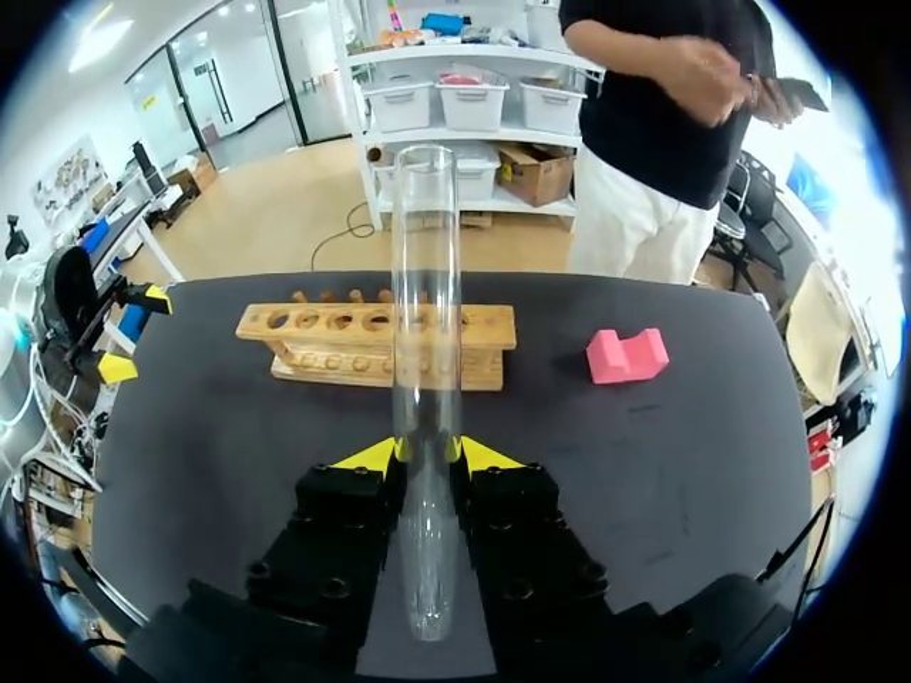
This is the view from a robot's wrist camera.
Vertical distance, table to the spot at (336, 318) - 0.079 meters.
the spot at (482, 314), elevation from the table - 0.086 meters.
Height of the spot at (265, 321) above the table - 0.083 meters.
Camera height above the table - 0.265 meters.
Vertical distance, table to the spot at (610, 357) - 0.038 meters.
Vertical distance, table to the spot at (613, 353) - 0.038 meters.
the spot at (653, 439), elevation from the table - 0.000 meters.
